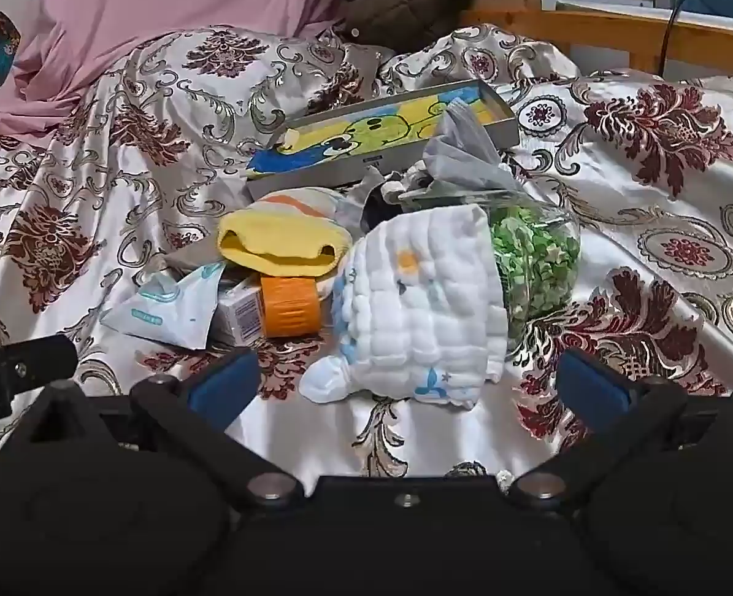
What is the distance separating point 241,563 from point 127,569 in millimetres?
16

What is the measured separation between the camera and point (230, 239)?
12.83 inches

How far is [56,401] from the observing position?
7.8cm

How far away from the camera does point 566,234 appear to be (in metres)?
0.297

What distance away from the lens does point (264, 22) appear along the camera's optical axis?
1.091 m

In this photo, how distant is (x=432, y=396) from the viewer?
25.3cm

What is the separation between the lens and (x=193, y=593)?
0.044 meters

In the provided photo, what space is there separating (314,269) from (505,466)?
0.179 meters

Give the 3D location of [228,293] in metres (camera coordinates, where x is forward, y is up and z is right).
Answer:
(0.307, 0.003, -0.096)

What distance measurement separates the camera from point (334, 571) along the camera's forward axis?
47 millimetres

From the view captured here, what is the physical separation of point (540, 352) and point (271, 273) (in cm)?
18.5

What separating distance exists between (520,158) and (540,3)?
1.791 feet

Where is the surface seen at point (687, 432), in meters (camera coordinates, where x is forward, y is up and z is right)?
(0.071, -0.028, 0.062)

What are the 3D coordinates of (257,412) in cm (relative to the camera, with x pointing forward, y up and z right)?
(27.3, -7.0, -6.8)

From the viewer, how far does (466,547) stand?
0.050 meters

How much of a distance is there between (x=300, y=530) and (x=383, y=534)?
0.011 meters

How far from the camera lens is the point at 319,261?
317 mm
